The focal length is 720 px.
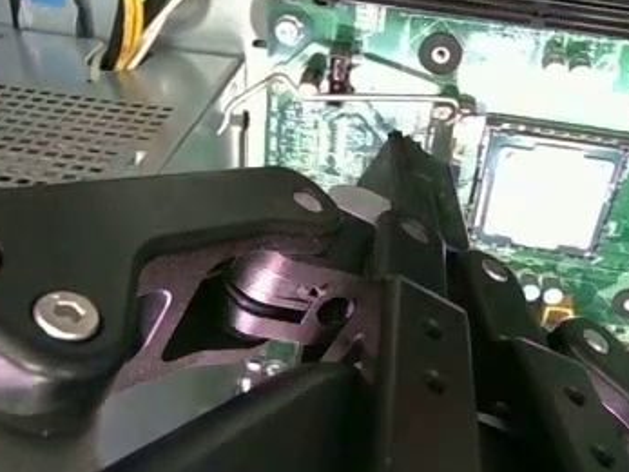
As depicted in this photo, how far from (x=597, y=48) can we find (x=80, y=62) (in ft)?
0.47

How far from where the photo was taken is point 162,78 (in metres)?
0.20

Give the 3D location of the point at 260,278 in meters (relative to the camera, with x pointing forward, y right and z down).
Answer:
(0.114, -0.008, 0.007)

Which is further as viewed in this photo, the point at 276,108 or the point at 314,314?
the point at 276,108

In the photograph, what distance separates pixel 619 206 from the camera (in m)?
0.21

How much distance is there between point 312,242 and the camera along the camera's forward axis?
11.3 cm

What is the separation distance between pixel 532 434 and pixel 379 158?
0.270 ft

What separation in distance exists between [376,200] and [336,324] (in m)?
0.03

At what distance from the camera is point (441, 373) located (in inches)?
3.43

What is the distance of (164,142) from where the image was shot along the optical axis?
0.17 m

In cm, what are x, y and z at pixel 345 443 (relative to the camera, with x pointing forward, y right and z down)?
(8.0, 0.3, 2.3)

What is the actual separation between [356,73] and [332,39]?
0.01 meters

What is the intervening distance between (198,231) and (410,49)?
12.3cm

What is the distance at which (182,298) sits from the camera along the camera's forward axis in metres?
0.10

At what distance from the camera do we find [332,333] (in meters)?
0.12

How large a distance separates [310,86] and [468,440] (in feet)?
0.47

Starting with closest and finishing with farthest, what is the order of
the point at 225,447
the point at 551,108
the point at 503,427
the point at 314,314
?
the point at 225,447
the point at 503,427
the point at 314,314
the point at 551,108

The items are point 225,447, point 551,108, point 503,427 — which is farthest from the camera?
point 551,108

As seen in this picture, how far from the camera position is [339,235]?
0.12 m

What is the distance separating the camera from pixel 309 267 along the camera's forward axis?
11.4 cm

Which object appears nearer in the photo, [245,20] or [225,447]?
[225,447]

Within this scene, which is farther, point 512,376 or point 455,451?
point 512,376

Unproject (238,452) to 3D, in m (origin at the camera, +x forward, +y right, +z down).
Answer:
(0.072, -0.008, 0.022)
